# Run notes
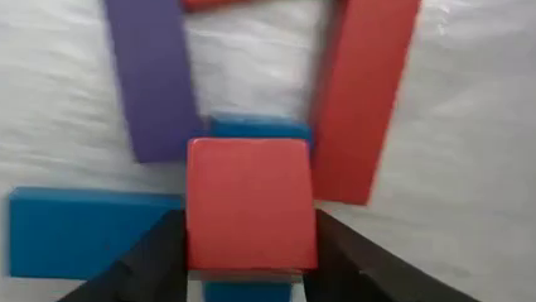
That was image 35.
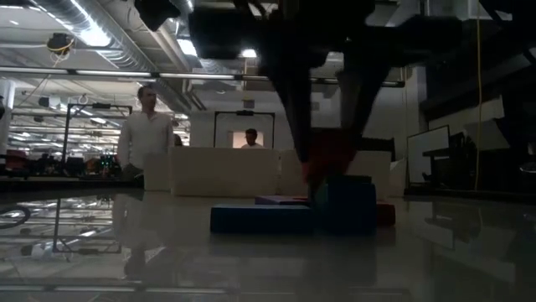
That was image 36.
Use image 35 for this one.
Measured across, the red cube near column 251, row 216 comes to 0.029 m.
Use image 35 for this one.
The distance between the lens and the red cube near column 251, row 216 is 0.091 m.
